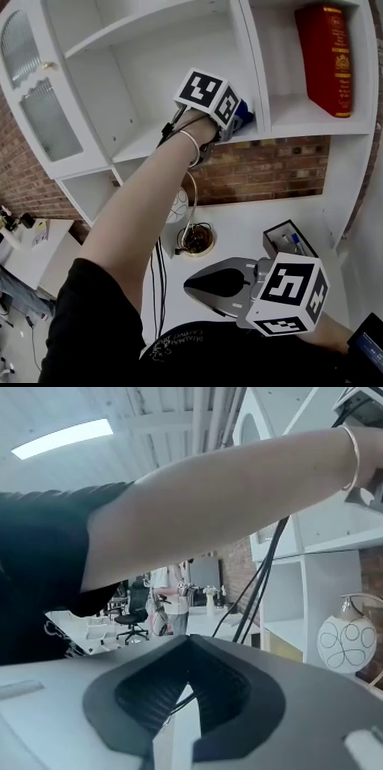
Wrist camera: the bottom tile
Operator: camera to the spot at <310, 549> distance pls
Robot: 34.2 centimetres.
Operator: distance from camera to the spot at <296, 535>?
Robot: 36.2 centimetres.
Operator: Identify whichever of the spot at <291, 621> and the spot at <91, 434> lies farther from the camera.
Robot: The spot at <91, 434>.
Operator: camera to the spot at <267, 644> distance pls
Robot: 61.2 centimetres.
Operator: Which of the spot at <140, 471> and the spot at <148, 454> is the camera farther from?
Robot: The spot at <140, 471>.
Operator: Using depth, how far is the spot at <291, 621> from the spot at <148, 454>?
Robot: 244.8 centimetres.
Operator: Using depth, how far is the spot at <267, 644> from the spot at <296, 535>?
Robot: 44.4 centimetres.
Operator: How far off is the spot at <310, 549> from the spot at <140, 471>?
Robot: 272.3 centimetres.
